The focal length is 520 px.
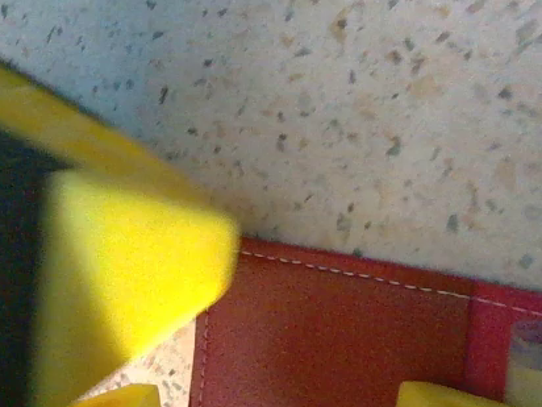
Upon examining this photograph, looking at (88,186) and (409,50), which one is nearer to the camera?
(88,186)

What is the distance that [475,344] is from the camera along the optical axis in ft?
0.288

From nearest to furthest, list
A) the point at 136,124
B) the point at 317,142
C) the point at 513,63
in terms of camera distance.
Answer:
1. the point at 513,63
2. the point at 317,142
3. the point at 136,124

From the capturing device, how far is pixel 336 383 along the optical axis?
4.03 inches

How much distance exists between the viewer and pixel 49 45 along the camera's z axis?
14.7 cm

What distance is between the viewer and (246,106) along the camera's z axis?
0.112 m

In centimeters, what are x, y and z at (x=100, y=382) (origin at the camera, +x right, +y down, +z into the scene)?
(-2.4, 2.5, 7.2)

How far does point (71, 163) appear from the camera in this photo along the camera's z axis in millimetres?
62

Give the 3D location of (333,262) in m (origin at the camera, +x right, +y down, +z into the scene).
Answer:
(0.012, 0.012, 0.102)

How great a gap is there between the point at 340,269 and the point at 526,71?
0.047 meters

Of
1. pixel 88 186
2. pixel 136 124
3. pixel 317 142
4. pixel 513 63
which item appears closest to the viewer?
pixel 88 186

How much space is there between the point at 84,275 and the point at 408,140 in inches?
2.34

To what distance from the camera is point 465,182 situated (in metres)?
0.088

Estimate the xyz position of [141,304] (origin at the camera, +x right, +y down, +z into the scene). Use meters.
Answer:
(-0.019, 0.015, 0.075)

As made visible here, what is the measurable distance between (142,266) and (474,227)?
55 millimetres

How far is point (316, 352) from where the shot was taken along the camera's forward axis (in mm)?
104

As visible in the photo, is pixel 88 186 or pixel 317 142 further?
pixel 317 142

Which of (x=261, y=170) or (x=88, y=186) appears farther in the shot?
(x=261, y=170)

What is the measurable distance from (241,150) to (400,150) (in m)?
0.036

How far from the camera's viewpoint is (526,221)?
83mm

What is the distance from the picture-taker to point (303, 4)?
102mm

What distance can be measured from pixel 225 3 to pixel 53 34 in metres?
0.062
